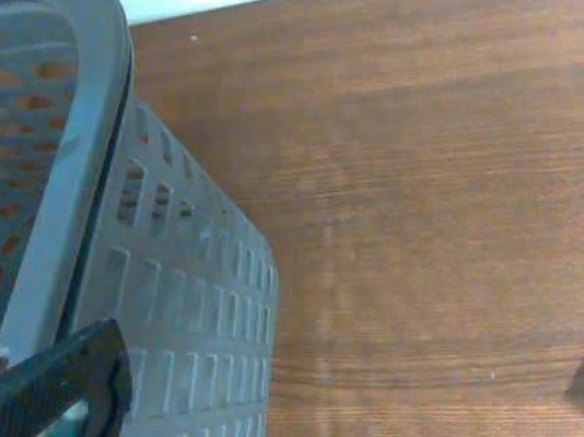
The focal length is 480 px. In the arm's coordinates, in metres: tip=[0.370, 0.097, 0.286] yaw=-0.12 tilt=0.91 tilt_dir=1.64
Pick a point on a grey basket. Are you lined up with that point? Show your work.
Grey basket: pixel (66, 223)
Going straight down, the gripper lands at: (454, 378)
Error right in the image ~ -0.091 m
Error up in the image ~ 0.035 m
Image right, in the arm's axes = (cos(yaw), sin(yaw)) = (cos(-0.12), sin(-0.12)) = (0.993, -0.120)
Image up, in the arm's axes = (-sin(yaw), cos(yaw)) = (0.120, 0.993)
Move = error right * image right + error up * image up = -0.091 * (0.993, -0.120) + 0.035 * (0.120, 0.993) = (-0.086, 0.046) m
Target = tip + move = (0.370, 0.097) + (-0.086, 0.046) = (0.284, 0.143) m
Length of the move = sqrt((-0.086)**2 + 0.046**2) = 0.098 m
Lined up (within 0.02 m)? 0.098 >= 0.02, so no
